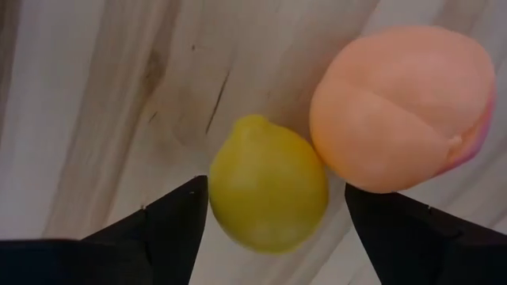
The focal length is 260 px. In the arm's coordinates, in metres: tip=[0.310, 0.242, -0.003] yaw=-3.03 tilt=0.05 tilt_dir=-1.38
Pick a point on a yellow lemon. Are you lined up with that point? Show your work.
Yellow lemon: at (267, 183)
Where the gripper would land: (279, 189)
Error right in the image ≈ -0.006 m
Error up in the image ≈ 0.012 m
Image right, in the arm's axes = (cos(yaw), sin(yaw)) = (cos(-3.03), sin(-3.03)) = (-0.994, -0.111)
Image up, in the arm's axes = (-sin(yaw), cos(yaw)) = (0.111, -0.994)
Move = error right * image right + error up * image up = -0.006 * (-0.994, -0.111) + 0.012 * (0.111, -0.994) = (0.007, -0.011) m
Target = tip + move = (0.310, 0.242) + (0.007, -0.011) = (0.317, 0.231) m
Length of the move = sqrt(0.007^2 + (-0.011)^2) = 0.013 m
Lined up (within 0.02 m)? 0.013 < 0.02, so yes
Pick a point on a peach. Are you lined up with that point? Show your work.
Peach: at (400, 107)
Where the gripper would land: (279, 189)
Error right in the image ≈ 0.028 m
Error up in the image ≈ 0.040 m
Image right, in the arm's axes = (cos(yaw), sin(yaw)) = (cos(-3.03), sin(-3.03)) = (-0.994, -0.111)
Image up, in the arm's axes = (-sin(yaw), cos(yaw)) = (0.111, -0.994)
Move = error right * image right + error up * image up = 0.028 * (-0.994, -0.111) + 0.040 * (0.111, -0.994) = (-0.023, -0.043) m
Target = tip + move = (0.310, 0.242) + (-0.023, -0.043) = (0.287, 0.199) m
Length of the move = sqrt((-0.023)^2 + (-0.043)^2) = 0.049 m
Lined up (within 0.02 m)? 0.049 >= 0.02, so no
